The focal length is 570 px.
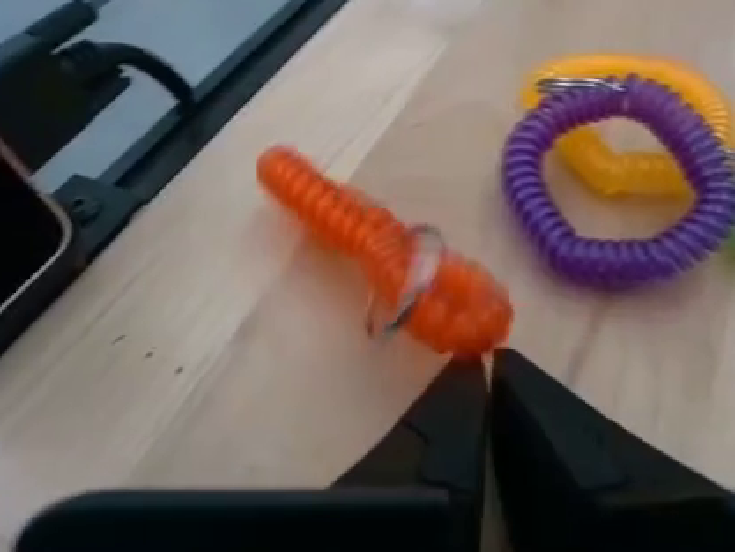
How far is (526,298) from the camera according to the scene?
0.12m

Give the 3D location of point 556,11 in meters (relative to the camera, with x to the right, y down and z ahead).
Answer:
(0.062, -0.087, 0.180)

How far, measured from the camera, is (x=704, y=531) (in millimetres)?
33

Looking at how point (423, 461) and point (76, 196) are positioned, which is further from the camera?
point (76, 196)

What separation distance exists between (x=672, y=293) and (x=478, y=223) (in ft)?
0.15

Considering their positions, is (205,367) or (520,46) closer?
(205,367)

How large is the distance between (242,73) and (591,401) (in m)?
0.14

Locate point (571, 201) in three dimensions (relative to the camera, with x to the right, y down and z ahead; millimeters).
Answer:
(49, -18, 131)

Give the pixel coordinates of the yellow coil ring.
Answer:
(637, 173)

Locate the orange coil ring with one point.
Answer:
[381, 256]

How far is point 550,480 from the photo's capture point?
62 mm

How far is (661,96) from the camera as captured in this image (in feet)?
0.39

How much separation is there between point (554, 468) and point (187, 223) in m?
0.11

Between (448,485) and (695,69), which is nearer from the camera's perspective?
(448,485)

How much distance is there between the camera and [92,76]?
14.2 cm

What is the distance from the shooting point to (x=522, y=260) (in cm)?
12.3

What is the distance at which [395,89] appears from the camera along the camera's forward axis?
6.57 inches

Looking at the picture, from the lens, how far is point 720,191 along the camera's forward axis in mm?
107
